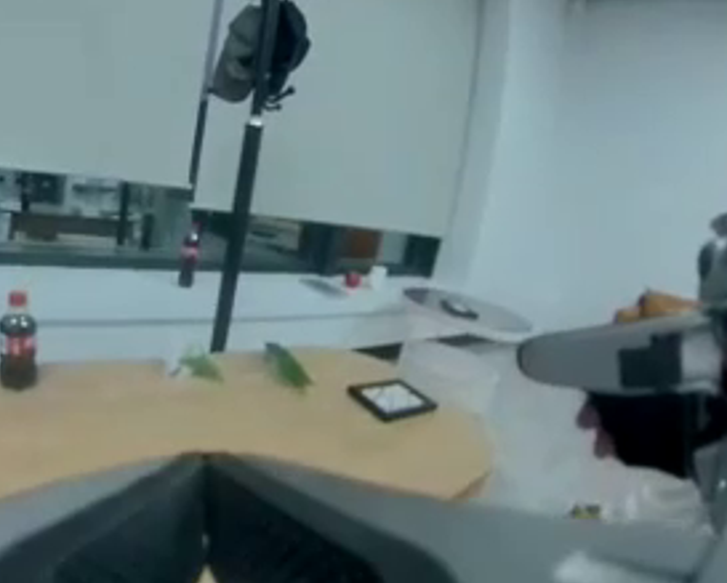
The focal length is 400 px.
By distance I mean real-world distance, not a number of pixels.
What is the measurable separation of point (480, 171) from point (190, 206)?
1.76m

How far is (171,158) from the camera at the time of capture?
126.3 cm

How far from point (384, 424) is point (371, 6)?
5.932 ft

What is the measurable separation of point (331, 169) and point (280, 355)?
47.61 inches

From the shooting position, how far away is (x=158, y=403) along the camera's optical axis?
56.7cm

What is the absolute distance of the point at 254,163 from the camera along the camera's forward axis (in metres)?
0.97

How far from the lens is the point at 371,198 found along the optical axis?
2.06 metres

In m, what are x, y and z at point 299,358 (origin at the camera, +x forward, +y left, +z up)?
(0.910, 0.137, -0.151)

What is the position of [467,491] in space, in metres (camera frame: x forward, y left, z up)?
(0.648, -0.177, -0.310)

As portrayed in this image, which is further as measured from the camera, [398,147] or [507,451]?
[398,147]

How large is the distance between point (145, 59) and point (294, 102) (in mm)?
647

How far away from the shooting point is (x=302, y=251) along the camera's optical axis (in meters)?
2.06

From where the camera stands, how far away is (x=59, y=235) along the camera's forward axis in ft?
4.29

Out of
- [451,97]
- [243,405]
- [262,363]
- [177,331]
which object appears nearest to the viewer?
[243,405]

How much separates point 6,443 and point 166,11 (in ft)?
4.55

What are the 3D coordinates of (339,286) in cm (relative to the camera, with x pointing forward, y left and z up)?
(196.7, 11.1, 2.5)

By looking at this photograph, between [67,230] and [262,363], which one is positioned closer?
[262,363]

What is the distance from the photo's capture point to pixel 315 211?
5.988 ft

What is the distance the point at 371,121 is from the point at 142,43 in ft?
3.70

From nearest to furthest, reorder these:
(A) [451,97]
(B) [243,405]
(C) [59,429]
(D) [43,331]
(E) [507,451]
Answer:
(C) [59,429]
(B) [243,405]
(D) [43,331]
(E) [507,451]
(A) [451,97]

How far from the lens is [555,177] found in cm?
311.5

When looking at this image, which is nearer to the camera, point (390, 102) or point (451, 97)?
point (390, 102)

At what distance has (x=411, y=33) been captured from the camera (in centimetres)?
191.6
